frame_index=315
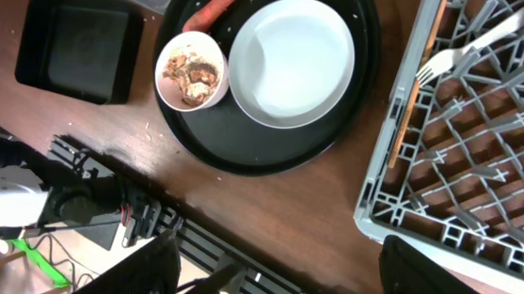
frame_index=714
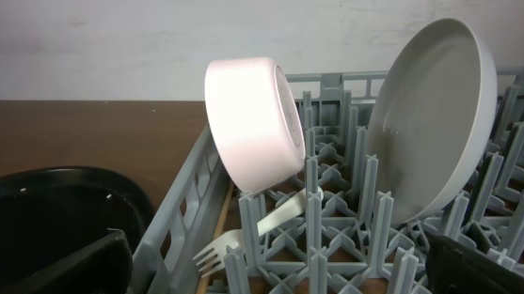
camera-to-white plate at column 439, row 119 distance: 9.4 in
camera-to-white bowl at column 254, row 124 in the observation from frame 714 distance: 8.5 in
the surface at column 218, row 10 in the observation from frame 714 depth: 22.2 in
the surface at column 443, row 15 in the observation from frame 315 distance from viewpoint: 14.3 in
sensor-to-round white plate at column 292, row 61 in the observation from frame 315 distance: 17.4 in
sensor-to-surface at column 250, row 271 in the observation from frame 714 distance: 10.8 in
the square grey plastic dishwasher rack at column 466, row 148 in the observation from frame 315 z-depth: 13.6 in
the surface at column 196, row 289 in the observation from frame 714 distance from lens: 9.8 in
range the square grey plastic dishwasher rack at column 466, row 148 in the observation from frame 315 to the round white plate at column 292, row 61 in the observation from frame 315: 9.9 in
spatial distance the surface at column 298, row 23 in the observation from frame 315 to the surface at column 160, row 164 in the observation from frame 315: 12.8 in
